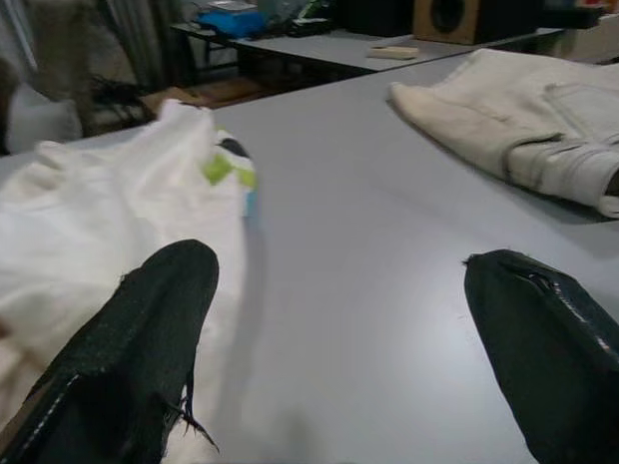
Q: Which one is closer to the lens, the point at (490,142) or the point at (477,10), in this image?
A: point at (490,142)
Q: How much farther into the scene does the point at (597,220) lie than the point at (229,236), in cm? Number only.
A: 5.7
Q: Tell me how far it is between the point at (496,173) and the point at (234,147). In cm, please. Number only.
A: 28.2
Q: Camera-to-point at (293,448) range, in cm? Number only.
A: 18.3
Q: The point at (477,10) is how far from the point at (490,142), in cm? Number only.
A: 73.4
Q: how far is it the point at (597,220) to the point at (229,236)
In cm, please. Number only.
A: 31.0
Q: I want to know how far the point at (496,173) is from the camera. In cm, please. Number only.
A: 41.7
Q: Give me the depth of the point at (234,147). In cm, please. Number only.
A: 46.4
